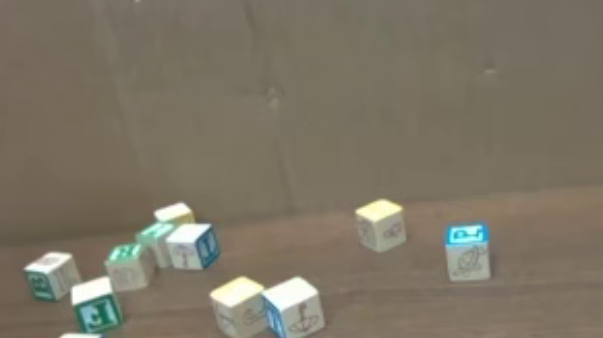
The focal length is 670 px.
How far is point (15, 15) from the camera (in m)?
0.62
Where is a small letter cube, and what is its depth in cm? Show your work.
Location: (237, 301)
Endpoints: (228, 283), (253, 333)
Size in the image = sqrt((253 - 228)^2 + (333 - 283)^2) = 56 px
True size ≈ 3.9 cm
Depth = focal length * true size / size in the image = 670 * 3.9 / 56 = 46.7 cm
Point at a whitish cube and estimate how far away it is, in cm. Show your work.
Location: (295, 318)
Endpoints: (283, 282), (303, 336)
Size in the image = sqrt((303 - 283)^2 + (336 - 282)^2) = 58 px
True size ≈ 3.9 cm
Depth = focal length * true size / size in the image = 670 * 3.9 / 58 = 45.1 cm
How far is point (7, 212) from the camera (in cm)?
72.7
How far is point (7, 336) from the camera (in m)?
0.54
